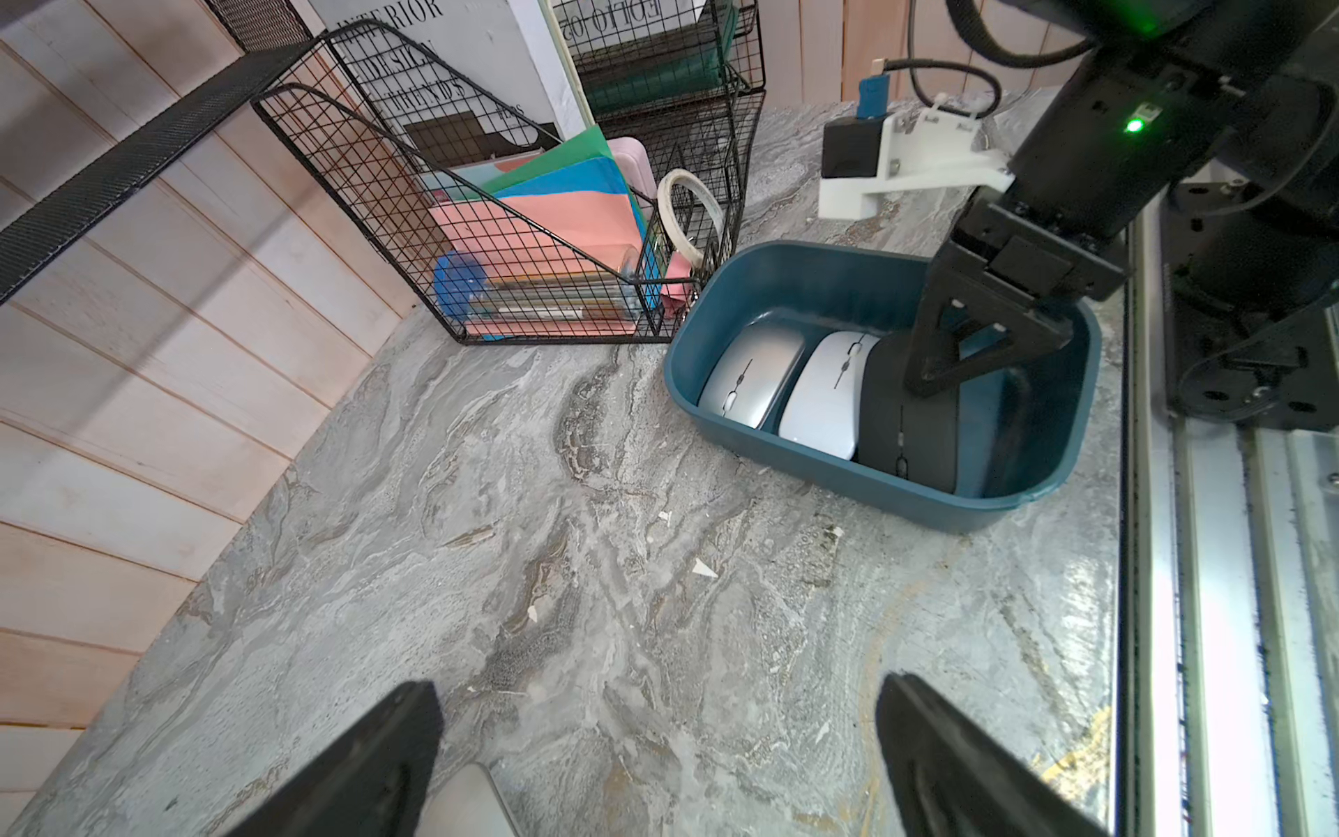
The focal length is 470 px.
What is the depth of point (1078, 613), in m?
0.256
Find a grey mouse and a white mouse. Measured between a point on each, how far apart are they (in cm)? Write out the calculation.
Grey mouse: pixel (741, 390), depth ≈ 35.8 cm
White mouse: pixel (820, 416), depth ≈ 32.8 cm
Difference in the image plane ≈ 5.3 cm
Depth difference = 35.8 - 32.8 = 3.0 cm
Distance = √(difference in the image plane² + depth difference²) = √(5.3² + 3.0²) = 6.1 cm
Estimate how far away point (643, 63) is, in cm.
46.0
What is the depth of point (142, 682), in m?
0.416
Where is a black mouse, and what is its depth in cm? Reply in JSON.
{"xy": [909, 425], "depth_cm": 31.1}
